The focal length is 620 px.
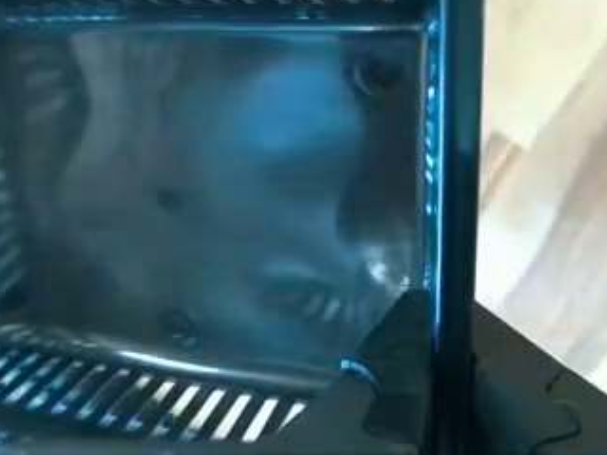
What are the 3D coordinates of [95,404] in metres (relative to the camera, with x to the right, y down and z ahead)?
(-0.061, 0.053, 0.195)

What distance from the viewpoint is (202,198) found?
0.193 metres

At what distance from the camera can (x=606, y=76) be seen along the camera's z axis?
155 millimetres

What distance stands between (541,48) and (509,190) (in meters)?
0.042

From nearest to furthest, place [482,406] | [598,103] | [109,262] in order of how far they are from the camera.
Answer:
[482,406], [598,103], [109,262]

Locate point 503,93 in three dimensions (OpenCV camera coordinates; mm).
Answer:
(57, -38, 169)

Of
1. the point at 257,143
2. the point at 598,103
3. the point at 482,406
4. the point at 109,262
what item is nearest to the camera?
the point at 482,406

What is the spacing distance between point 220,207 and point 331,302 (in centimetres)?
4.4

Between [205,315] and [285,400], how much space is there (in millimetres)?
39

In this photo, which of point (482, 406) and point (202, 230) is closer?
point (482, 406)

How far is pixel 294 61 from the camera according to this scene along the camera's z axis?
6.61 inches

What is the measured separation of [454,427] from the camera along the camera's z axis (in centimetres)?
8.6

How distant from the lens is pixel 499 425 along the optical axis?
6.7 cm

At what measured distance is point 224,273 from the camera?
0.198m

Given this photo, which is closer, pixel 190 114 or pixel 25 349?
pixel 190 114

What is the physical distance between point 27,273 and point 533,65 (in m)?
0.182

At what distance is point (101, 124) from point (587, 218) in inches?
5.91

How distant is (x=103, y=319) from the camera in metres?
0.222

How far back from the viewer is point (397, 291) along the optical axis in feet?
0.574

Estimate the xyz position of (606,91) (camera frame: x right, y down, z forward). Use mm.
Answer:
(82, -37, 156)

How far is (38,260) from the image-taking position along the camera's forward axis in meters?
0.225
